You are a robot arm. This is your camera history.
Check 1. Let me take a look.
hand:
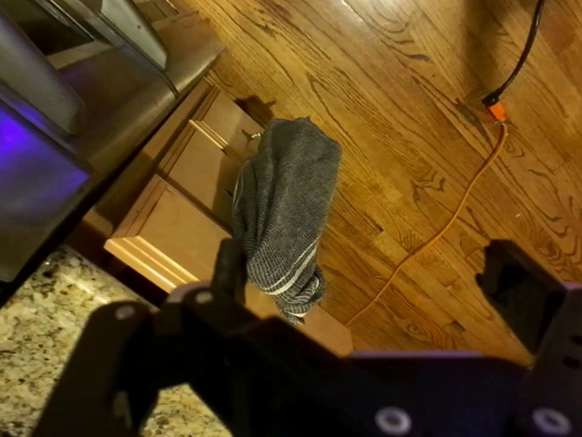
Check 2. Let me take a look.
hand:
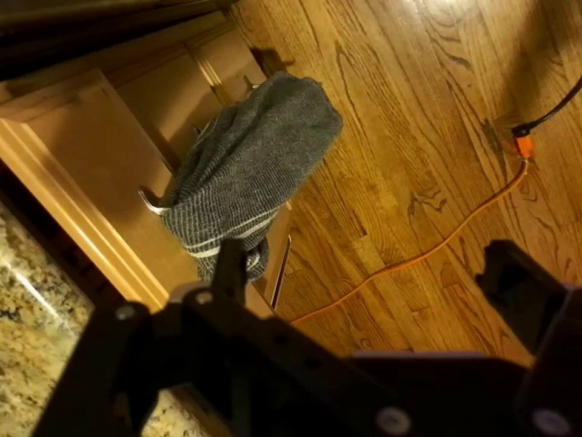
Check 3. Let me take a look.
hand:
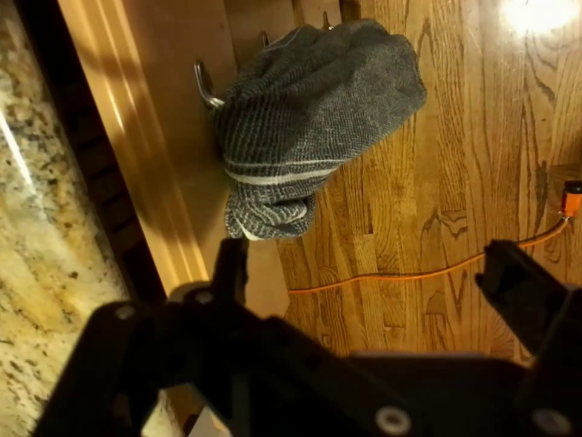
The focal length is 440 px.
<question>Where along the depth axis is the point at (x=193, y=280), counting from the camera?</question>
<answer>approx. 249 mm</answer>
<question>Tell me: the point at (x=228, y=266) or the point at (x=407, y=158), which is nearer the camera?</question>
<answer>the point at (x=228, y=266)</answer>
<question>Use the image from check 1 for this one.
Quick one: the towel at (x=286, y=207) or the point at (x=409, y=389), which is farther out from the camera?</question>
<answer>the towel at (x=286, y=207)</answer>
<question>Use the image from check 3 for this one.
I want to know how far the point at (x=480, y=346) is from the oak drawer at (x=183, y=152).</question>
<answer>approx. 1258 mm</answer>
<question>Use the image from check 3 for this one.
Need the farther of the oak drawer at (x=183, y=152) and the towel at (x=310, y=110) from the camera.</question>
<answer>the towel</answer>
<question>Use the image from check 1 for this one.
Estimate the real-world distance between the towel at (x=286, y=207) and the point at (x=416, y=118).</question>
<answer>approx. 785 mm</answer>
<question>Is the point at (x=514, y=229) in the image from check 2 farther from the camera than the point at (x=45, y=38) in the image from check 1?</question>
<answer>yes</answer>
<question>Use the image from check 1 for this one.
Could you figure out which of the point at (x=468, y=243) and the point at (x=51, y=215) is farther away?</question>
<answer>the point at (x=468, y=243)</answer>
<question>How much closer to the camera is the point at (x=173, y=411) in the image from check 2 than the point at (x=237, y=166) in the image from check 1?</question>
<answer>470 mm</answer>
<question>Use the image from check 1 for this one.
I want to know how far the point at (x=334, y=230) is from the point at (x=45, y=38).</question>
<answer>approx. 1038 mm</answer>
